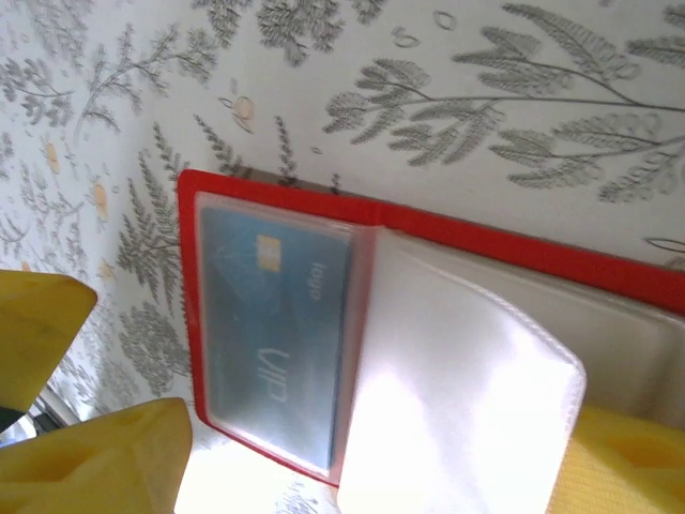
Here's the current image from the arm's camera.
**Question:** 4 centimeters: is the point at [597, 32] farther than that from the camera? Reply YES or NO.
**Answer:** YES

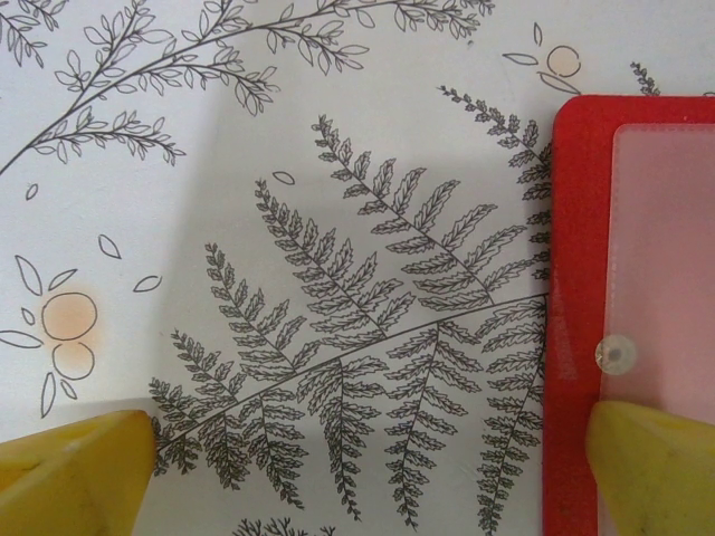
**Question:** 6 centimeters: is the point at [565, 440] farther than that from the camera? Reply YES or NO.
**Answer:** YES

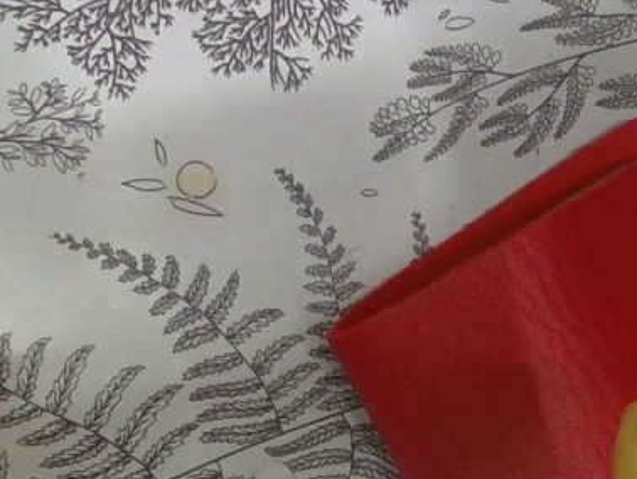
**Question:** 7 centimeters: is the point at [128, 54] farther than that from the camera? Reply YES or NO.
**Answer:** YES

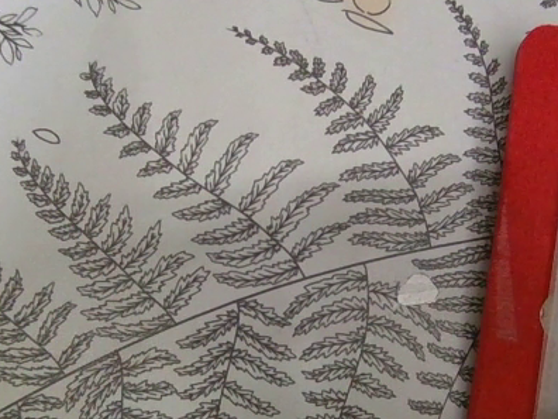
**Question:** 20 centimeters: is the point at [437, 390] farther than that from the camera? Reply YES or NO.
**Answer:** NO

